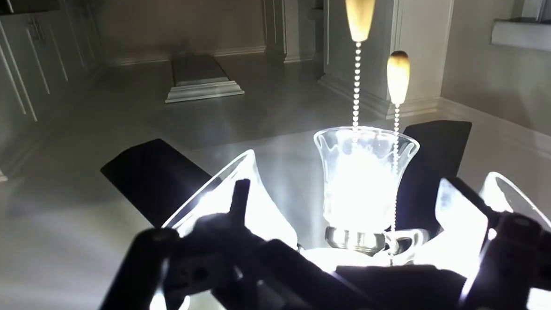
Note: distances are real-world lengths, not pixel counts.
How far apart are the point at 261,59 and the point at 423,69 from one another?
6.669 feet

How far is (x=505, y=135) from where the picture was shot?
1515mm

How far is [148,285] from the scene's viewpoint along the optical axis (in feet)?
0.287

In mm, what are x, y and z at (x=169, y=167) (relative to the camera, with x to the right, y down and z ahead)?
(-224, 26, 734)

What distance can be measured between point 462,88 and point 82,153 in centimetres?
187.7

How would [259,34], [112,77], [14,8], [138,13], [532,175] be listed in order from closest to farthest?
[532,175]
[14,8]
[112,77]
[138,13]
[259,34]

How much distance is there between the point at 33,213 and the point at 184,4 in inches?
116.82

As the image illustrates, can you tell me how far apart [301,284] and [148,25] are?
3.864 meters

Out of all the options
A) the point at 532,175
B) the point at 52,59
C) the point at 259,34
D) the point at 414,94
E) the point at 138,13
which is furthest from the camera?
the point at 259,34

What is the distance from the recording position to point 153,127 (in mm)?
1792

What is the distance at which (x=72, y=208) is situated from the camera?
1.125m

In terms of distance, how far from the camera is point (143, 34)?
3.493 meters

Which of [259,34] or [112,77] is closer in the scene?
[112,77]

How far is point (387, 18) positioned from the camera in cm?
177.5

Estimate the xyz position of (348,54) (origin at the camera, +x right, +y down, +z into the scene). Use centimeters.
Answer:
(47.5, -65.9, 223.4)

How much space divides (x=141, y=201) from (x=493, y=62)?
1644 mm

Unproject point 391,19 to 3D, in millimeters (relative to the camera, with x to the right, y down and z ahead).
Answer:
(589, -688, 1740)

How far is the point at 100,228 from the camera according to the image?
102.1 centimetres

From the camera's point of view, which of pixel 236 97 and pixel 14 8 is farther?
pixel 236 97

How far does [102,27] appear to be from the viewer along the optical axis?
131.87 inches

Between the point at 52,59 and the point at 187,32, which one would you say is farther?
the point at 187,32

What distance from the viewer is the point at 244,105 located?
6.793ft

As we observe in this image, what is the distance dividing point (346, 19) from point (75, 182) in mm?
1784
